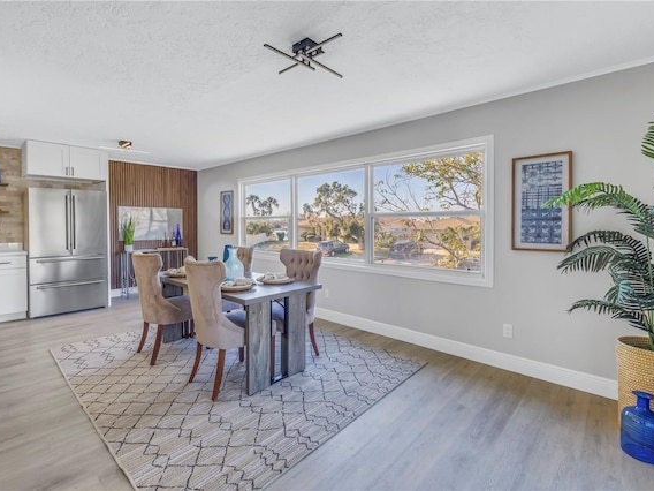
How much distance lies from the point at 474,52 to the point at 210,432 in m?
2.99

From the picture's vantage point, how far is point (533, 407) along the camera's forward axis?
8.37ft

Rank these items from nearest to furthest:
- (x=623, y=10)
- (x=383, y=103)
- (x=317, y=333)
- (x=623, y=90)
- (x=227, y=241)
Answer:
(x=623, y=10)
(x=623, y=90)
(x=383, y=103)
(x=317, y=333)
(x=227, y=241)

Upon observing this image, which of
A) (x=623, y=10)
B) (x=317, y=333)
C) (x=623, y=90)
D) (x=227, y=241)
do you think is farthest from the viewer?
(x=227, y=241)

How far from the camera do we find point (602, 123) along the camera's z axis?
2.68 metres

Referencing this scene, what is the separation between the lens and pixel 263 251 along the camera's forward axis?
578 cm

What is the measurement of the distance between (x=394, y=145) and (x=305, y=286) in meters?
1.98

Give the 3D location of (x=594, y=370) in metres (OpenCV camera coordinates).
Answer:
(2.06, 0.96, 2.75)

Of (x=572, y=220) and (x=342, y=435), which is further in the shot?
(x=572, y=220)

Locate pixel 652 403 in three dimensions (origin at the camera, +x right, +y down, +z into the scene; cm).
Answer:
(190, 93, 209)

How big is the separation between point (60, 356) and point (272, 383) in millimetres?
2227

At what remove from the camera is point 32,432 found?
2180 mm

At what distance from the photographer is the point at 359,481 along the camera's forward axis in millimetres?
1820

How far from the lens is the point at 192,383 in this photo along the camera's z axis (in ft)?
9.40

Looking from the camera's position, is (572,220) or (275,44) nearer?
(275,44)

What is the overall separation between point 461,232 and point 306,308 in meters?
1.73

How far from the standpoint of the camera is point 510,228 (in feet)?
10.2

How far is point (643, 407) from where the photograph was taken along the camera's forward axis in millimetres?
2015

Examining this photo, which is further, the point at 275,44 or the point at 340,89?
the point at 340,89

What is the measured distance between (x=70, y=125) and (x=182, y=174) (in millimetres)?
3037

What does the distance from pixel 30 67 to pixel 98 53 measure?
65 centimetres

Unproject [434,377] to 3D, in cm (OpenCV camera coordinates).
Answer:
(92, 113, 302)

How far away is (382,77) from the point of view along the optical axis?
271 centimetres
